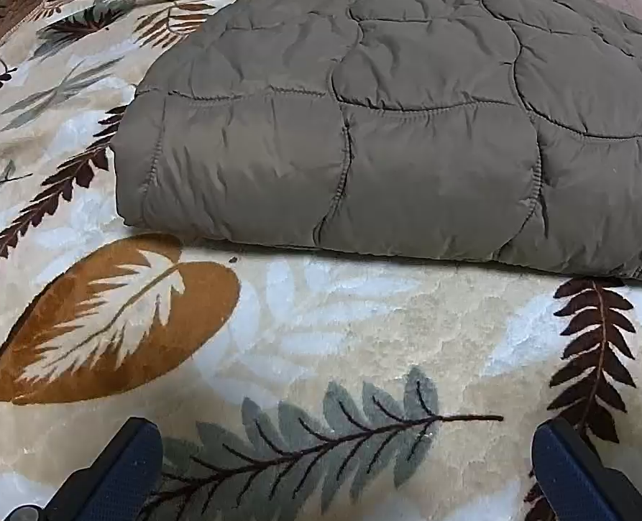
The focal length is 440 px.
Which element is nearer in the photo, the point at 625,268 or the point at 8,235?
the point at 625,268

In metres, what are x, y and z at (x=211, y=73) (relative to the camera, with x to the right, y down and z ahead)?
(-0.061, -0.103, 0.224)

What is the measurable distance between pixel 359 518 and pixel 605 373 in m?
0.154

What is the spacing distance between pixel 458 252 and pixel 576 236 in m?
0.065

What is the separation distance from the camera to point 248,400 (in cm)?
20.4

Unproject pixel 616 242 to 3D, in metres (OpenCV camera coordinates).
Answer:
(0.160, -0.013, 0.202)

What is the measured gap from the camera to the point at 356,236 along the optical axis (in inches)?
8.79

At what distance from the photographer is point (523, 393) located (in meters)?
0.199

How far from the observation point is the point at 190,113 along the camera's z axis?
8.41 inches

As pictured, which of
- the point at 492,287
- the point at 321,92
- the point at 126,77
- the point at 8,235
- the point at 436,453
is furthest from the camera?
the point at 126,77

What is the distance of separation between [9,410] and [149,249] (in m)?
0.134

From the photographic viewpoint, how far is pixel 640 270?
217mm

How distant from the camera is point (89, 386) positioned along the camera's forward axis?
206mm

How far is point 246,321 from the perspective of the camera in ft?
0.767

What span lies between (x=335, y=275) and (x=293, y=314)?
34 millimetres

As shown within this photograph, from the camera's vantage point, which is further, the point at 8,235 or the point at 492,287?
the point at 8,235

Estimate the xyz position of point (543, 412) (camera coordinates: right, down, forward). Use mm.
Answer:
(110, 74, 190)

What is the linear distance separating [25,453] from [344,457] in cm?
16.9

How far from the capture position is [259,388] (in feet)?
0.681

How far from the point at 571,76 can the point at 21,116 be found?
51.7cm

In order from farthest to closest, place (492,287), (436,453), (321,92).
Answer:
(492,287), (321,92), (436,453)

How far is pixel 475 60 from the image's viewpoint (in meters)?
0.209
